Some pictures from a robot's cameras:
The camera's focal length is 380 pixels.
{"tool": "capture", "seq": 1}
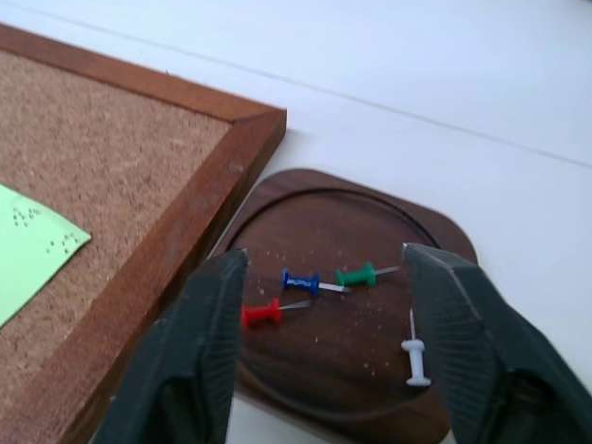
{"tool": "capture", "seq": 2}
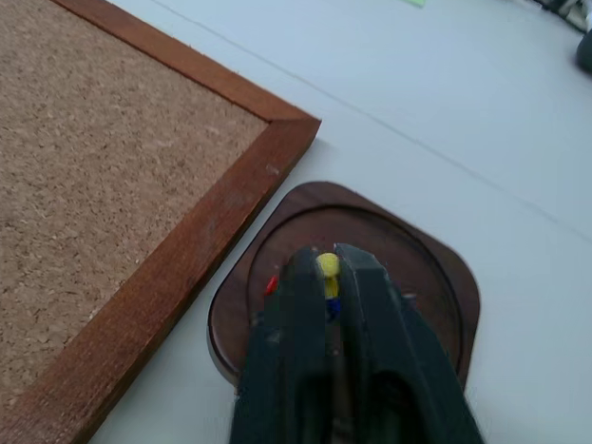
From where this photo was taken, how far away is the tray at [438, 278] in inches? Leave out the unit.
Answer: 5.9
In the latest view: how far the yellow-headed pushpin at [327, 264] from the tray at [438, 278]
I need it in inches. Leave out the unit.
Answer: 3.0
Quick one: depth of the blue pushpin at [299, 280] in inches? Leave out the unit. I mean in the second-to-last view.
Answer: 5.2
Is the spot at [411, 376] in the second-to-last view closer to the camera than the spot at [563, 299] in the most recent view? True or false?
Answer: True.
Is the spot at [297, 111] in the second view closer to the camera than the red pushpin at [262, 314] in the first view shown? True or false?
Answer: False.
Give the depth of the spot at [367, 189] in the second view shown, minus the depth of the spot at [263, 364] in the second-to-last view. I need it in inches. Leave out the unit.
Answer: 2.6
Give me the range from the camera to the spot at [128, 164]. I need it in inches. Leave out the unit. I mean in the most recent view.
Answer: 5.5
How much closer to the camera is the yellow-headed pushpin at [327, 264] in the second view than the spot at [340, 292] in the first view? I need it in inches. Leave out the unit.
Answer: 1.5
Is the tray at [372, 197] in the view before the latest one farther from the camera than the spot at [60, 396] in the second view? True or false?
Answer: True.
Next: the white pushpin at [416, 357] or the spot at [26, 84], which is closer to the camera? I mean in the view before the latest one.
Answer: white pushpin at [416, 357]
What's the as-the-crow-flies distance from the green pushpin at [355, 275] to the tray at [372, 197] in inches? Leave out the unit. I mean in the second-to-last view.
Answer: 1.4
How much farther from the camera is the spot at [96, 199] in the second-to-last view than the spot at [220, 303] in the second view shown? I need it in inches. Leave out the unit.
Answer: 0.9
